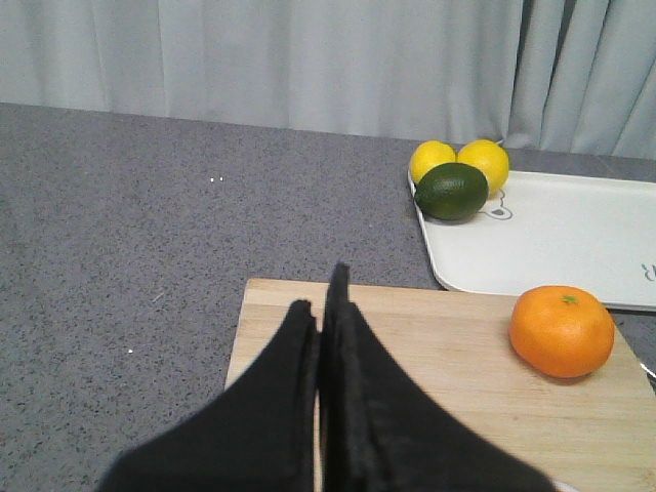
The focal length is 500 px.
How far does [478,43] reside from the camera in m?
0.705

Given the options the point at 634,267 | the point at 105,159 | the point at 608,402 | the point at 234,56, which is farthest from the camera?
the point at 234,56

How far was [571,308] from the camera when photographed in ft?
1.238

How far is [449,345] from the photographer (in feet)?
1.337

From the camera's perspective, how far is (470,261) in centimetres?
52.6

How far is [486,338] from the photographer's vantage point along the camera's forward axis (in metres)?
0.419

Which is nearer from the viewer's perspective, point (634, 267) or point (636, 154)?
point (634, 267)

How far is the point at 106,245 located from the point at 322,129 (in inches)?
15.39

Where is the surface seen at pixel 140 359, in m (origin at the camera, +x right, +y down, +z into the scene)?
(-0.145, 0.105, 0.389)

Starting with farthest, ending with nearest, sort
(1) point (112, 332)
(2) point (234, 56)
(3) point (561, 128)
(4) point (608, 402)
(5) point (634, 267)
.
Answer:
1. (3) point (561, 128)
2. (2) point (234, 56)
3. (5) point (634, 267)
4. (1) point (112, 332)
5. (4) point (608, 402)

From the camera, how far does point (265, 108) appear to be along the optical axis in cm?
76.4

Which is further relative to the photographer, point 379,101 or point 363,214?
point 379,101

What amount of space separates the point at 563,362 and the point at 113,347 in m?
0.341

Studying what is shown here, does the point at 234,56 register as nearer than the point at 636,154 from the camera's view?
Yes

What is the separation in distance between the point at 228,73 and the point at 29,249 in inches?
14.70

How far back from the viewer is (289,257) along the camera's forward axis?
510 mm

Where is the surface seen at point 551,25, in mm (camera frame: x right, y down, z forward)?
(303, -269, 689)

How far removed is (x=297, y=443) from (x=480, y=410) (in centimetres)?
33.2

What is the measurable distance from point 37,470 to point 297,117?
575mm

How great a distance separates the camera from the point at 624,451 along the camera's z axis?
1.120ft

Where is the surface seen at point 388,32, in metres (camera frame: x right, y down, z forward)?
(0.083, -0.264, 0.698)

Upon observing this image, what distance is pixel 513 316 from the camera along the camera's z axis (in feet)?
1.322

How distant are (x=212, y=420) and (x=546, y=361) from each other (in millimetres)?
361
